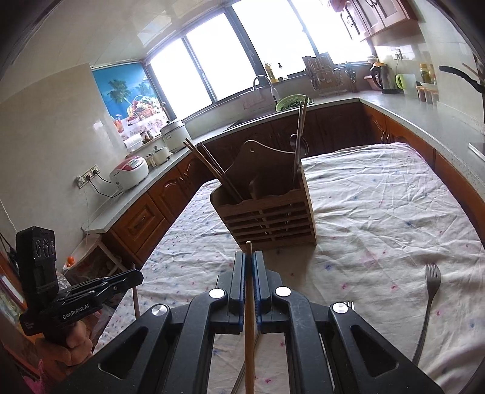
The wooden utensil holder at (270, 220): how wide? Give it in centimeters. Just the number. 15.1
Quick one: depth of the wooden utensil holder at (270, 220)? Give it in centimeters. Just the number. 29.3
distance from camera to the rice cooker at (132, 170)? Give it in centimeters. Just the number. 116.5
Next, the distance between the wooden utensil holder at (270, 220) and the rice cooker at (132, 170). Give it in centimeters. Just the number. 127.0
